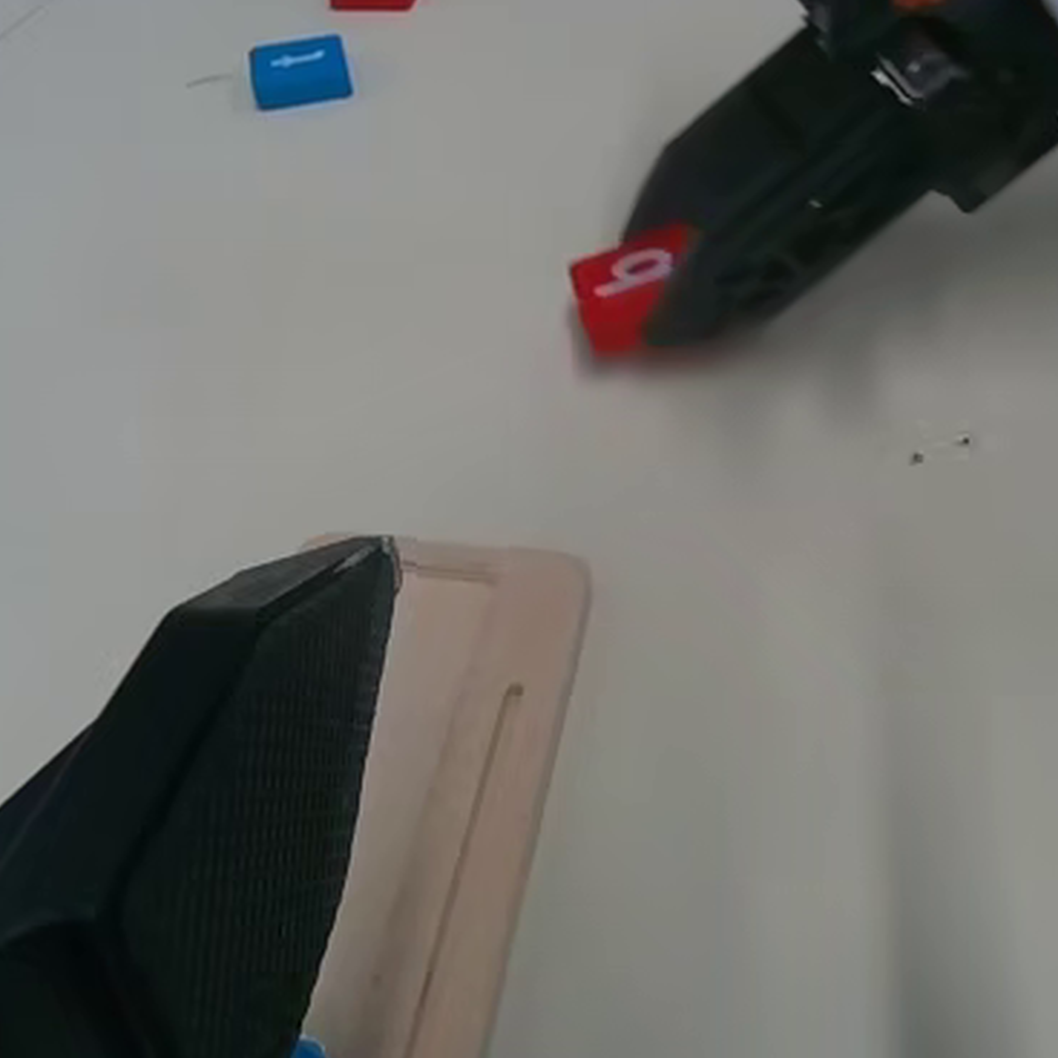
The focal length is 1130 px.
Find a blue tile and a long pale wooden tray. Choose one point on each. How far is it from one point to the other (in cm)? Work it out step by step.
Blue tile: at (300, 70), depth ≈ 37.9 cm
Long pale wooden tray: at (484, 622), depth ≈ 22.8 cm
Difference across the image ≈ 19.0 cm
Depth difference = 37.9 - 22.8 = 15.1 cm
Straight-line distance = √(difference across the image² + depth difference²) = √(19.0² + 15.1²) = 24.3 cm
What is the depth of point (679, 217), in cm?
26.3
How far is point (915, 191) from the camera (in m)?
0.24
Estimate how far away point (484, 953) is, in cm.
18.2
